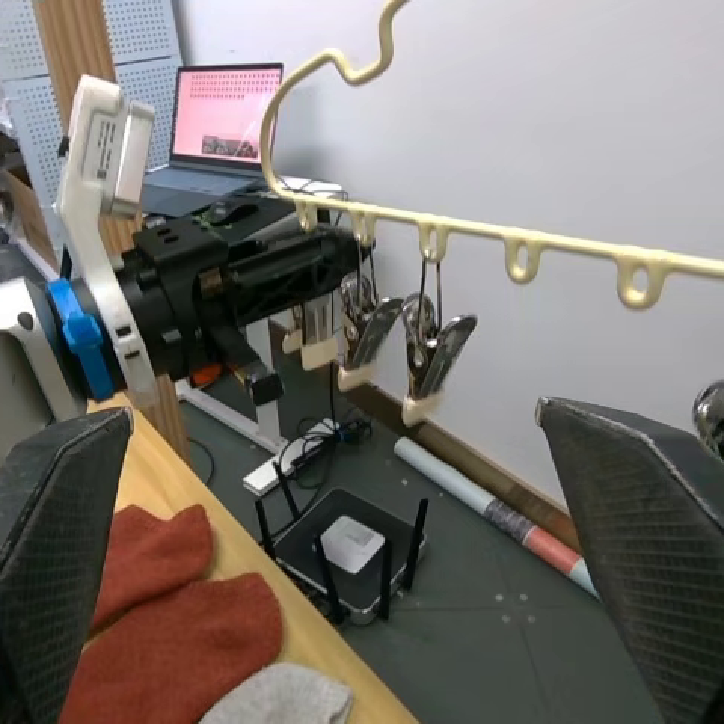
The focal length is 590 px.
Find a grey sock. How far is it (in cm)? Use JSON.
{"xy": [288, 693], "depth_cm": 32.6}
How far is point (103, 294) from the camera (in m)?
0.207
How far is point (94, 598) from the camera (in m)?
0.086
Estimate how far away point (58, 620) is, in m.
0.072
